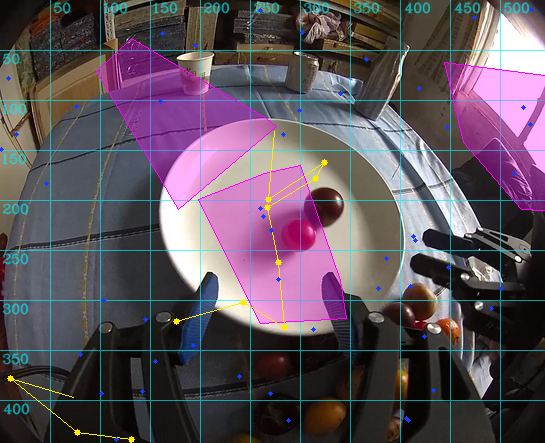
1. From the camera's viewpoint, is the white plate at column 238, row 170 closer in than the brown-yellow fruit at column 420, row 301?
No
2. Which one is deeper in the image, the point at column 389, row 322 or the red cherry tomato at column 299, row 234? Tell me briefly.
The red cherry tomato at column 299, row 234 is more distant.
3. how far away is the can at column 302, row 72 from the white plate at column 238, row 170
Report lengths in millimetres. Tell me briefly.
Roughly 299 millimetres.
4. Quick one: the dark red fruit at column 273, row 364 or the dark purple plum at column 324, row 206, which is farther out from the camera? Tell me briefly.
The dark purple plum is deeper.
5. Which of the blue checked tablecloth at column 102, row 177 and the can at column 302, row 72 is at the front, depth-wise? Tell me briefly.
The blue checked tablecloth sits closer.
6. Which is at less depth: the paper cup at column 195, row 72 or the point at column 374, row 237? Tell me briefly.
I'd say the point at column 374, row 237.
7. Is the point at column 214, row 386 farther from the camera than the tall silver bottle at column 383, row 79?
No
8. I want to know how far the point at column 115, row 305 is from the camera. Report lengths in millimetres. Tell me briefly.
Around 148 millimetres.
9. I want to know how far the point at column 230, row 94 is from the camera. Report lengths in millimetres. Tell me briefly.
353 millimetres, roughly.
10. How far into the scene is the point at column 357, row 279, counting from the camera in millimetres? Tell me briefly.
Roughly 188 millimetres from the viewpoint.
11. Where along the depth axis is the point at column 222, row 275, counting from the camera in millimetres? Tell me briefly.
Approximately 171 millimetres.
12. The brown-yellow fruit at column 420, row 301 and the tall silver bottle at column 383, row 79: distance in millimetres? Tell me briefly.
Just about 422 millimetres.
